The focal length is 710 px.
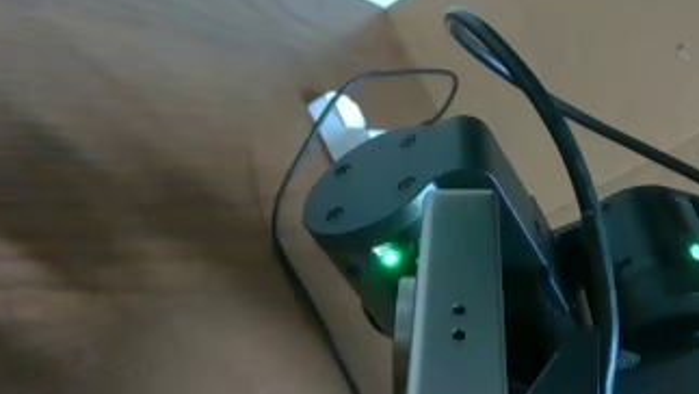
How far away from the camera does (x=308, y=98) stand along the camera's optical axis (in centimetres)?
74.2

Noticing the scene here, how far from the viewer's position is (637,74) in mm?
946

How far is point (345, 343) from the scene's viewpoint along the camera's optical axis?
567 mm

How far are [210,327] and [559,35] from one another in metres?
0.746

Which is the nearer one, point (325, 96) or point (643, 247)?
point (643, 247)

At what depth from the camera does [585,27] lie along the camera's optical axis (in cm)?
98.3

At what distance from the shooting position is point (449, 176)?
0.222 meters

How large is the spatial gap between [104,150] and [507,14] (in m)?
0.744

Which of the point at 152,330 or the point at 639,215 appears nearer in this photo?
the point at 639,215

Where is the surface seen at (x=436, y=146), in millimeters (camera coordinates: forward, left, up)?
(236, -30, 17)

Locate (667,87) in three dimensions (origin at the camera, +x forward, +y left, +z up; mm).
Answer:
(926, -445, 154)

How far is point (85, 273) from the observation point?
393mm

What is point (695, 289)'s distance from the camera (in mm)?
226

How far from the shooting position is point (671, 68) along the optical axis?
0.924m

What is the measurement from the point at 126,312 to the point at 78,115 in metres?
0.126

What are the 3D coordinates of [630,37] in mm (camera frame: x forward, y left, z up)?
(952, -401, 228)

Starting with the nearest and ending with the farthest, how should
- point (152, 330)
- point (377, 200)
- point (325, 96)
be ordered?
point (377, 200) < point (152, 330) < point (325, 96)

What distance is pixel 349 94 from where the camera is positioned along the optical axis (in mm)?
842

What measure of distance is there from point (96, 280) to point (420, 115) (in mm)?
700

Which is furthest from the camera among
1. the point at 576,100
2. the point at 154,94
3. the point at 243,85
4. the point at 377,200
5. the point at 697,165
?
the point at 576,100

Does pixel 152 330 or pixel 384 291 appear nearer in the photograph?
pixel 384 291

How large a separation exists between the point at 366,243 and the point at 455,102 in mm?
882
